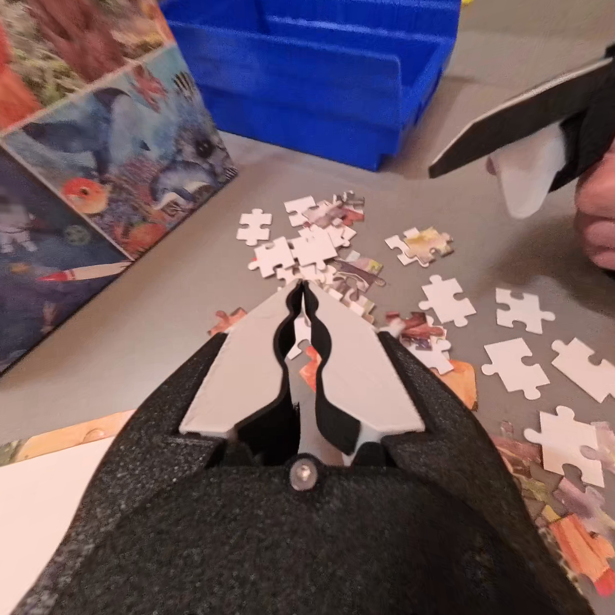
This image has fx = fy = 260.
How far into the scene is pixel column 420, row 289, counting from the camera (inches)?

Approximately 8.5 inches.

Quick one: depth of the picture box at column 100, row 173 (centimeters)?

It's roughly 20.6 centimeters from the lens.

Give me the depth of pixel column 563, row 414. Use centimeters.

The depth is 16.8 centimeters.

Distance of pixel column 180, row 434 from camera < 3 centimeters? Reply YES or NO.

NO

